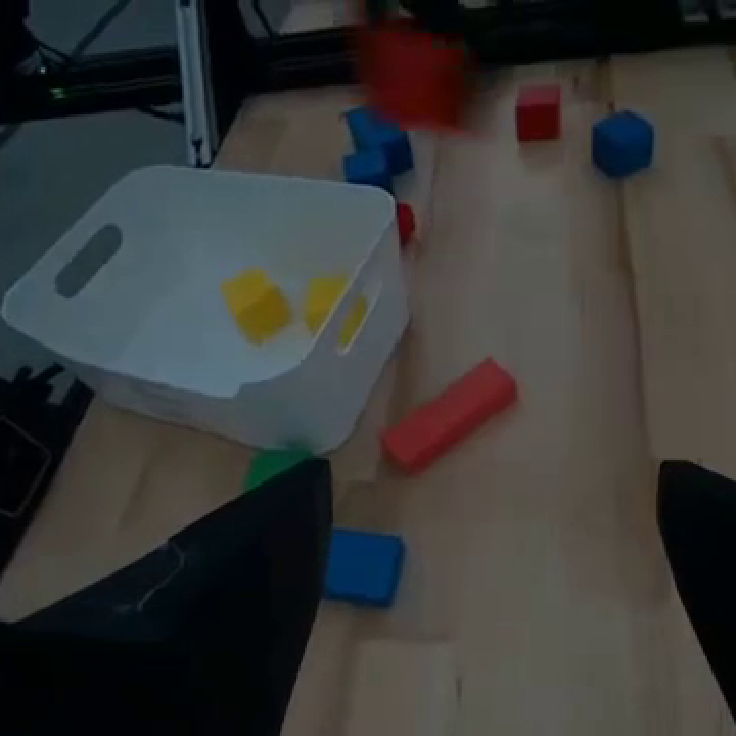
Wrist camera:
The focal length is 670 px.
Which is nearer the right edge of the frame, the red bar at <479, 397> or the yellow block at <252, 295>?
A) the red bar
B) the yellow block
A
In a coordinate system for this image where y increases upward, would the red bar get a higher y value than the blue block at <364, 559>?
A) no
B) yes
B
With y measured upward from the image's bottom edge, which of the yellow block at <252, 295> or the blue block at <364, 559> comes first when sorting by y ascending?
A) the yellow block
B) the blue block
B
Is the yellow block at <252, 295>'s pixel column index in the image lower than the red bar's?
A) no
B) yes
B
